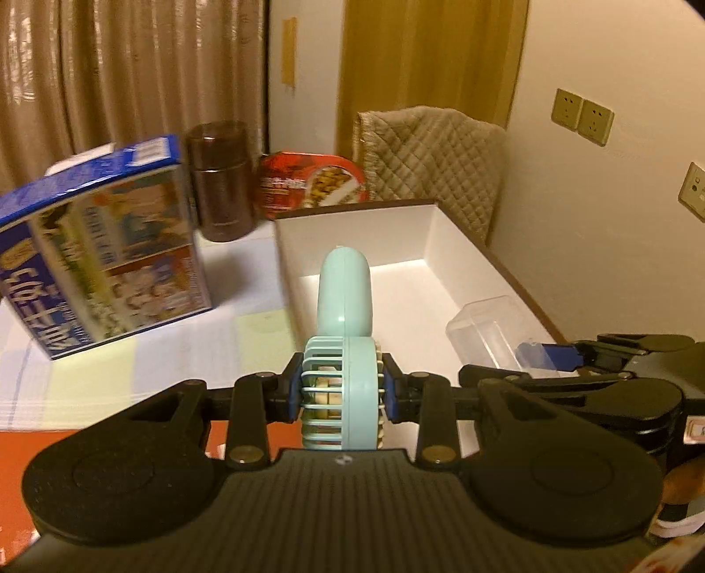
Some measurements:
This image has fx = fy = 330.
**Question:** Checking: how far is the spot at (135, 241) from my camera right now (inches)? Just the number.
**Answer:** 12.2

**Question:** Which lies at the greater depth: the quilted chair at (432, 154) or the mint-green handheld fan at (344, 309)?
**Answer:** quilted chair

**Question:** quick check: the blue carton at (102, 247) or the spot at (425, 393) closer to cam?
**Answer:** spot at (425, 393)

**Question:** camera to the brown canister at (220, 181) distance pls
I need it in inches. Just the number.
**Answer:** 19.2

